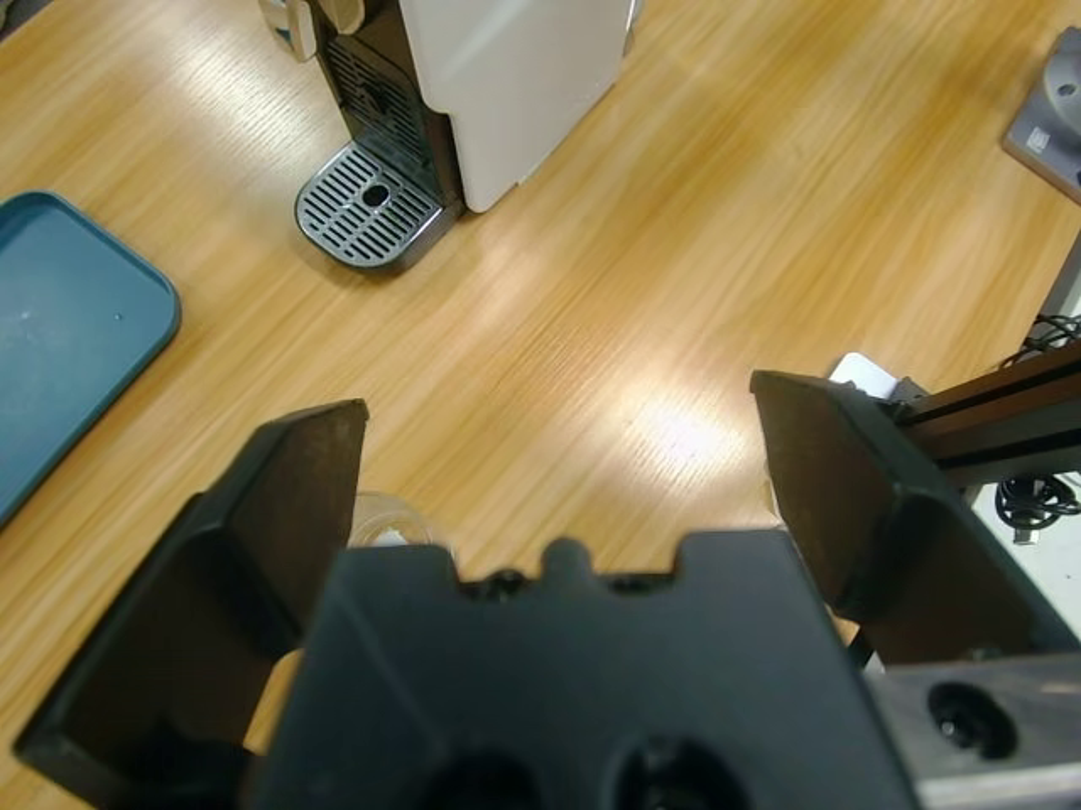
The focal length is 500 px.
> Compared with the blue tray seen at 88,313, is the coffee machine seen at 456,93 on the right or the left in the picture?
Right.
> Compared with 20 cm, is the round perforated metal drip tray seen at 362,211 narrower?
Yes.
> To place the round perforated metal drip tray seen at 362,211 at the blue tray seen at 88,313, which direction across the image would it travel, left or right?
Left.
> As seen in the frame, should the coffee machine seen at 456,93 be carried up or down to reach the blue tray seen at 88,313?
Down.
